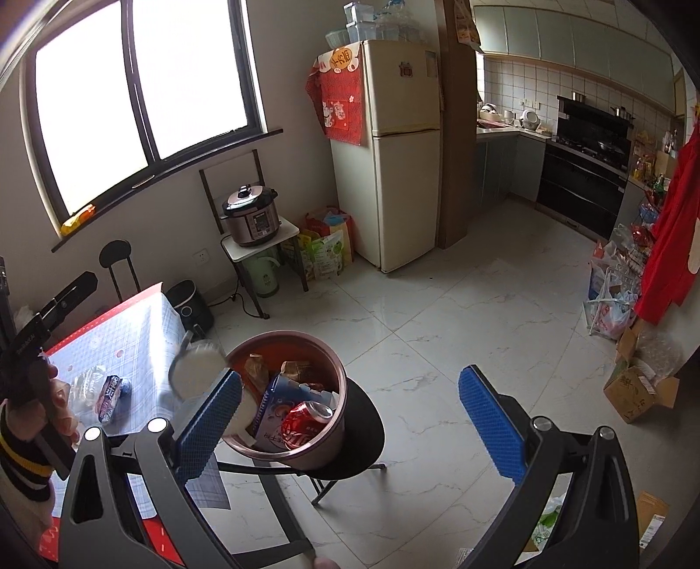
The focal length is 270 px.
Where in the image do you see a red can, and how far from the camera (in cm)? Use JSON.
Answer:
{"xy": [306, 416], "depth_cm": 41.8}

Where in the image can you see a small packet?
(110, 396)

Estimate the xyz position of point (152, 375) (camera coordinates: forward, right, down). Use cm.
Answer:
(39.2, -36.8, 15.8)

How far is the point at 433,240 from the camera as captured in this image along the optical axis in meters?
1.797

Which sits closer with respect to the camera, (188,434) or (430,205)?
(188,434)

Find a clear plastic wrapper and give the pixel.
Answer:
[85, 388]

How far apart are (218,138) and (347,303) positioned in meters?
1.303

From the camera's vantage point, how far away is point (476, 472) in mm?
794

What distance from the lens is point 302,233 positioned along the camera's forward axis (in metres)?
1.669

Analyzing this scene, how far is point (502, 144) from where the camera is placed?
196.9 cm

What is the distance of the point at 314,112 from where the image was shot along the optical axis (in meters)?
1.431

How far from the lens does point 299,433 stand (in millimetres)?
420

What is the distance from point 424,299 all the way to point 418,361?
424 mm

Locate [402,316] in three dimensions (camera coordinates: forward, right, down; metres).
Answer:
(1.452, 0.295, 0.139)

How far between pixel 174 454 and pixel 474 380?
0.112 metres

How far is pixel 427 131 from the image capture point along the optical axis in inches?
49.32

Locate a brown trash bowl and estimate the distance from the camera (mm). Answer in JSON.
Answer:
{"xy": [335, 368], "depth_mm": 467}

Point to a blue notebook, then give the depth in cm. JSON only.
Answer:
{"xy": [280, 409], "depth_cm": 46.1}

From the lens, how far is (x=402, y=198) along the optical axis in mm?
1427

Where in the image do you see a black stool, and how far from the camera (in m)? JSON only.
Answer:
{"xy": [365, 431], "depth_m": 0.601}

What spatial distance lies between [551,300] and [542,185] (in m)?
1.477

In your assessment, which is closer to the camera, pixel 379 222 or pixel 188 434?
pixel 188 434

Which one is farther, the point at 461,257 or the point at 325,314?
the point at 461,257
